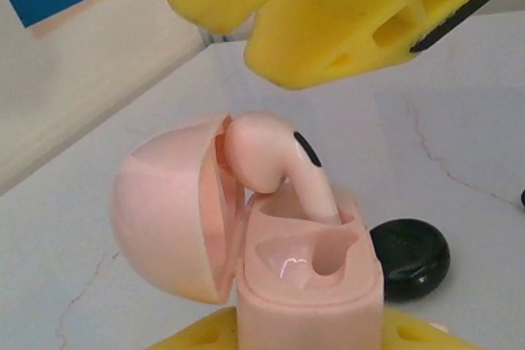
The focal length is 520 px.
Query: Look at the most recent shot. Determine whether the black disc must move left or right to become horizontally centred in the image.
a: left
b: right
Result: a
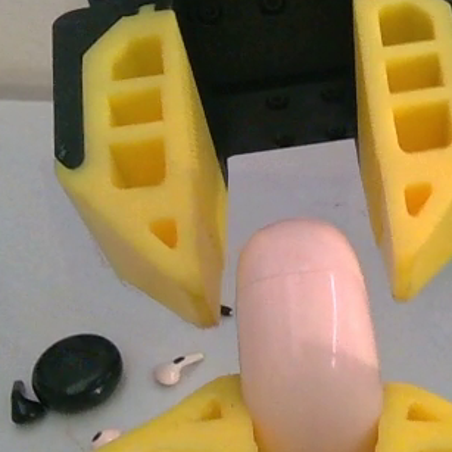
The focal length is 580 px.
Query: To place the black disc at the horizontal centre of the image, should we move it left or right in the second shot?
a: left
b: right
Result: b
